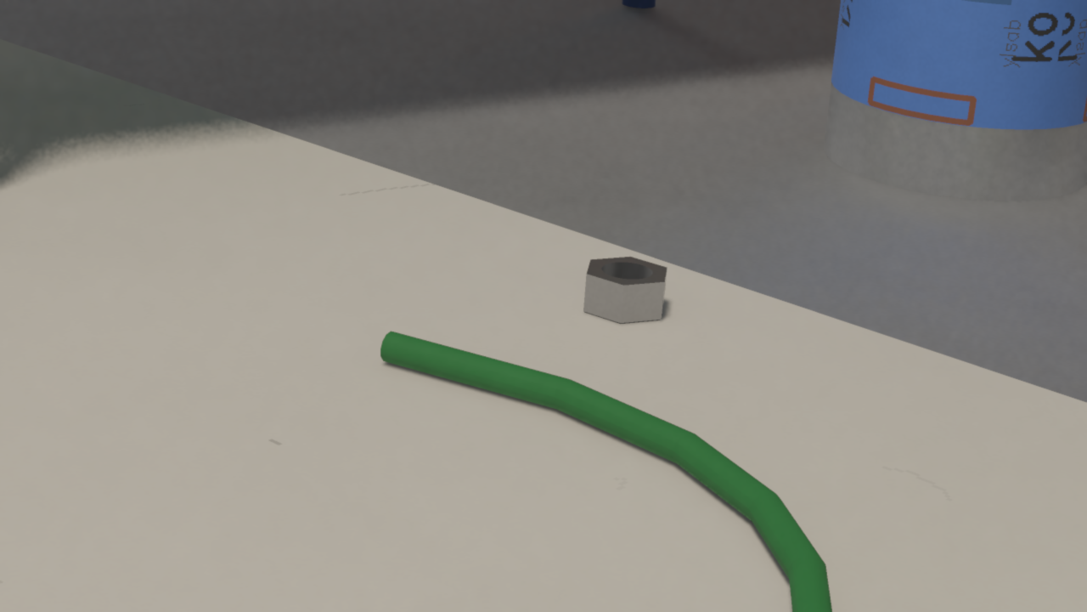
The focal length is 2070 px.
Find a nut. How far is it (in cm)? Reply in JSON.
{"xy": [625, 290], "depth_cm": 33.4}
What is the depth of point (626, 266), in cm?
34.4
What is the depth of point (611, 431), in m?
0.29
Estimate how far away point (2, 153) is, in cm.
40.0
